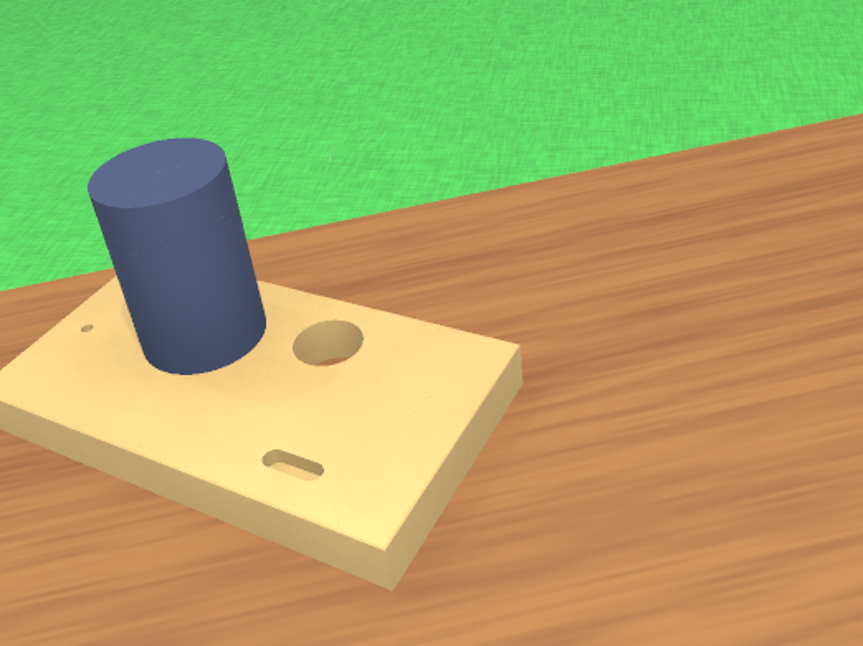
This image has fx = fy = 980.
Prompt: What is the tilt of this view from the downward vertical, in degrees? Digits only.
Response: 52

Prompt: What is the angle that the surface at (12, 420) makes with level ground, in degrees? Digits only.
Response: 90

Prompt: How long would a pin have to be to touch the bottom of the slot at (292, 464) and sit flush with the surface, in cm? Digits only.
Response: 0.6

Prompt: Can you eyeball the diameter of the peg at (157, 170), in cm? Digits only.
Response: 4.4

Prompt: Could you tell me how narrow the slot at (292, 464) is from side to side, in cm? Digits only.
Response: 0.7

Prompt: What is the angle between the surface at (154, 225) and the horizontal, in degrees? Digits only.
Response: 90

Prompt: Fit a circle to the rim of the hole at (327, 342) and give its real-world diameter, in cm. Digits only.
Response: 2.4

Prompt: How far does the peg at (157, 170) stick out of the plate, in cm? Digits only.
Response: 6.5

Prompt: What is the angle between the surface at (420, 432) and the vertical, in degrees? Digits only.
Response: 90

